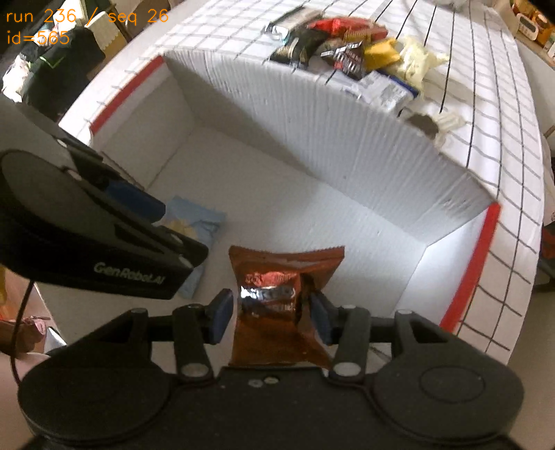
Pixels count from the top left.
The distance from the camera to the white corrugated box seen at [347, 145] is 164 millimeters.
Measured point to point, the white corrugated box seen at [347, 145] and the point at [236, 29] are 349 millimeters apart.
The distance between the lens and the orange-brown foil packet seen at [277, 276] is 141 millimeters.
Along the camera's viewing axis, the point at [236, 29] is 328 millimeters out.
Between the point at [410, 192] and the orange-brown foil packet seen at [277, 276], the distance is 107 millimeters.
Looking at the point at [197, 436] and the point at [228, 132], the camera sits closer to the point at [197, 436].
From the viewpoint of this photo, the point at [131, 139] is 201 millimeters away.
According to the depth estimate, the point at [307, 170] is 228 millimeters from the camera.
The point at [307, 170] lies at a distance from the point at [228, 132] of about 93 millimeters.
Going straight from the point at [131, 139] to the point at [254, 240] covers 150 millimeters.
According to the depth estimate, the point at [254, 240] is 224 millimeters from the camera.
